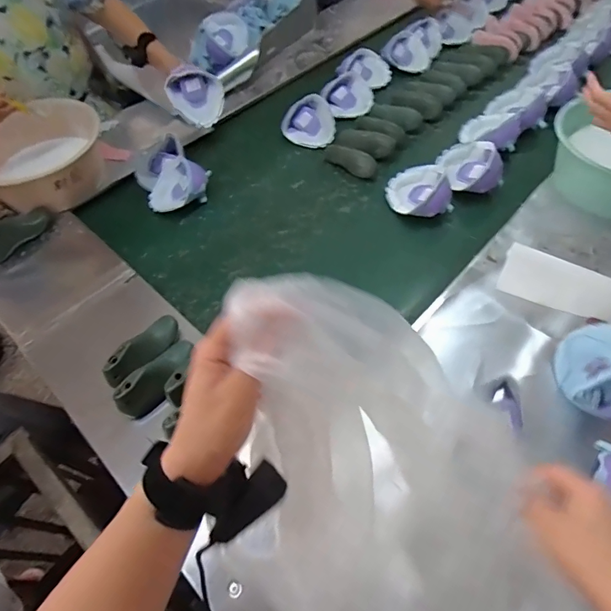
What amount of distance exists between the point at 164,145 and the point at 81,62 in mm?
397

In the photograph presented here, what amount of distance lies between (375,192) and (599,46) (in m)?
0.88

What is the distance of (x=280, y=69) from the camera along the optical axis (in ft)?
4.25

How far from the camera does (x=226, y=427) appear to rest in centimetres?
28.3

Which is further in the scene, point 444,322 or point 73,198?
point 73,198

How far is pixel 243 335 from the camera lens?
28.1 cm

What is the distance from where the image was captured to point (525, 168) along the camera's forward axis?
98.0 cm

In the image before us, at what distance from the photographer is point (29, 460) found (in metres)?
0.68

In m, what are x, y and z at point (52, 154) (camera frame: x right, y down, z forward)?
(-0.602, -0.360, 1.005)

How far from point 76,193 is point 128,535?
2.979 feet

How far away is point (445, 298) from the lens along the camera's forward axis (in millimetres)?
796

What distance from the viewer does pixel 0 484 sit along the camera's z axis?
818mm

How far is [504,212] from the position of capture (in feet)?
3.01

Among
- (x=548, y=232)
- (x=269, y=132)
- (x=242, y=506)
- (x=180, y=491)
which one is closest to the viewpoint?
(x=180, y=491)

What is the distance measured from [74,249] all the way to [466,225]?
0.91m

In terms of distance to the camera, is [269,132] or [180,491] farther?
[269,132]

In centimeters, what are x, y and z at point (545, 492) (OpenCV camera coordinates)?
(19.9, 15.6, 35.4)

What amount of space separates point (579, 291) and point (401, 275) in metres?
0.31

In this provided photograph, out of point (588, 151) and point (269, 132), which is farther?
point (269, 132)

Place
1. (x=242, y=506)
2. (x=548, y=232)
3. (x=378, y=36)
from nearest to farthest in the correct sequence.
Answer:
(x=242, y=506)
(x=548, y=232)
(x=378, y=36)

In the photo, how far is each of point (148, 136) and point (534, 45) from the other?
1181mm

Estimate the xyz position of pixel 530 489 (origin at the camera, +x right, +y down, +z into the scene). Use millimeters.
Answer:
(194, 159, 367)

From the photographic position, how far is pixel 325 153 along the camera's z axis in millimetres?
1054
